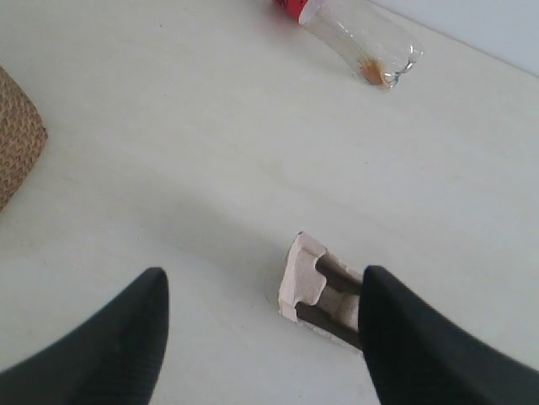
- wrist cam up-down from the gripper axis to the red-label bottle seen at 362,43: 5.8 centimeters up.
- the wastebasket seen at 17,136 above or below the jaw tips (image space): Above.
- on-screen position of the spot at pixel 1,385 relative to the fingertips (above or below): Below.
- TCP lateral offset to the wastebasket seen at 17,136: 19.6 centimeters to the left.
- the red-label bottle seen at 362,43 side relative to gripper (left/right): Right.
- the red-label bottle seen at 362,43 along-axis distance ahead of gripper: 38.6 centimeters.
